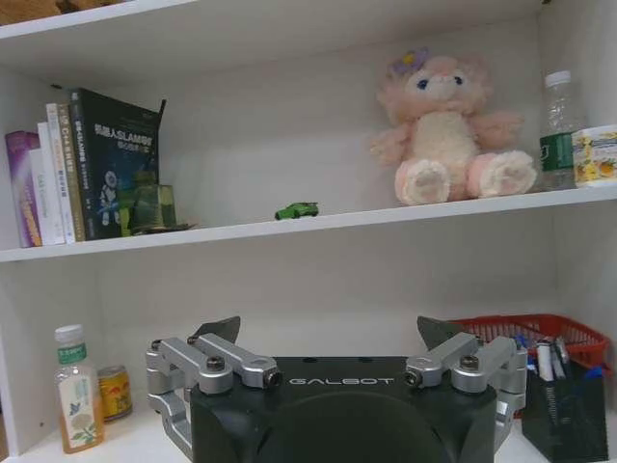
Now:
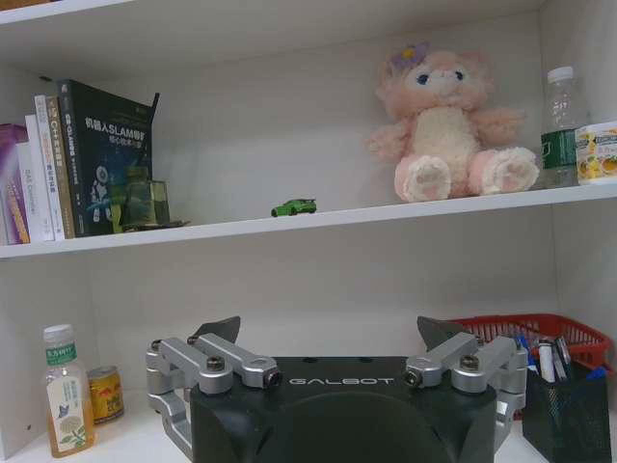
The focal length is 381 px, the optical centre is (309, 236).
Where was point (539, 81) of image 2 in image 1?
[537, 85]
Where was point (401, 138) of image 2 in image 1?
[402, 142]
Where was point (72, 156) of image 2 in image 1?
[83, 162]
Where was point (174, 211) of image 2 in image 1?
[181, 214]
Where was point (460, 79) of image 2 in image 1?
[459, 84]
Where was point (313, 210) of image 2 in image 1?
[316, 213]
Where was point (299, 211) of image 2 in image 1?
[302, 214]
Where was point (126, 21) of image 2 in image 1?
[134, 31]
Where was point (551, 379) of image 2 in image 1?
[550, 378]
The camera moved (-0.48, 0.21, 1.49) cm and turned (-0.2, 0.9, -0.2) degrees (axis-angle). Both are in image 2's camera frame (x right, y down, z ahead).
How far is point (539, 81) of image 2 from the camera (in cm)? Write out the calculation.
Match in image 1: (537, 85)
Lens distortion: small
Without the rotation = (537, 85) rotated by (0.2, -0.9, 0.2) degrees = (530, 86)
Parallax in x = 530 − 539 = -9 px, too small to triangulate
Depth by eye ≈ 68.2 cm
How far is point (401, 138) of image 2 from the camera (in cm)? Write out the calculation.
Match in image 1: (402, 142)
Lens distortion: small
Without the rotation = (402, 142) rotated by (0.2, -0.9, 0.2) degrees = (396, 141)
Parallax in x = 396 − 401 = -5 px, too small to triangulate
Depth by eye ≈ 60.4 cm
